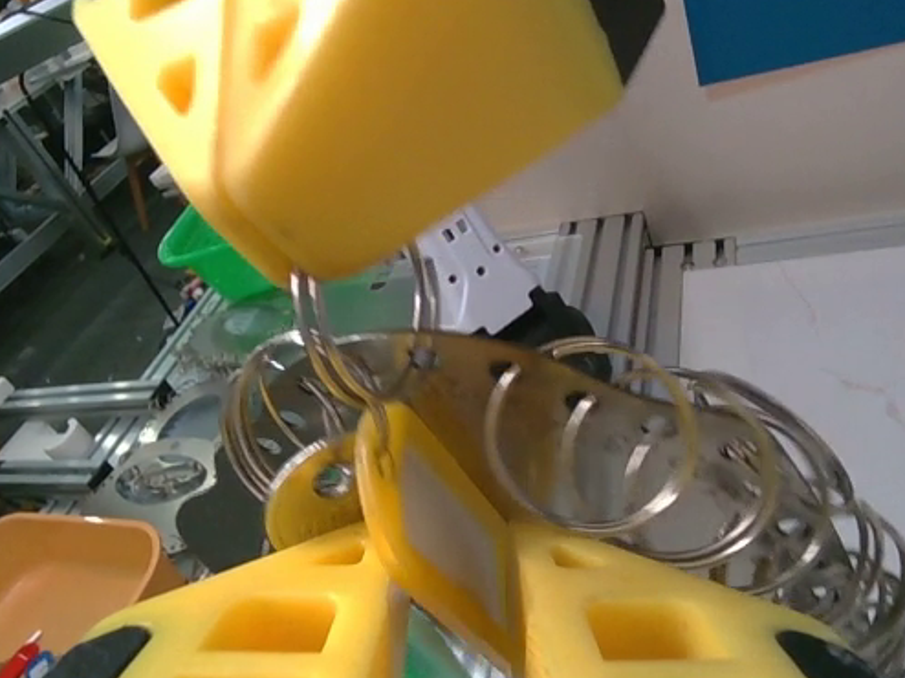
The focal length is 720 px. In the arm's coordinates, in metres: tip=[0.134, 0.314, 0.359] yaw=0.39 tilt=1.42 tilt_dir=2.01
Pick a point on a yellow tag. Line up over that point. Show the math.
Yellow tag: at (409, 488)
Where the gripper would land: (459, 552)
Error right in the picture ≈ 0.001 m
Error up in the picture ≈ -0.005 m (measured parallel to the ground, though from here the point appears above the landing spot)
Picture right, in the arm's axes = (cos(yaw), sin(yaw)) = (cos(0.39), sin(0.39)) = (0.925, 0.380)
Picture up, in the arm's axes = (-sin(yaw), cos(yaw)) = (-0.380, 0.925)
Move = error right × picture right + error up × picture up = 0.001 × (0.925, 0.380) + (-0.005) × (-0.380, 0.925) = (0.003, -0.004) m
Goal = tip + move = (0.134, 0.314) + (0.003, -0.004) = (0.137, 0.310) m
Length of the move = √(0.003² + (-0.004)²) = 0.005 m
Lined up already (within 0.02 m)? 0.005 < 0.02, so yes
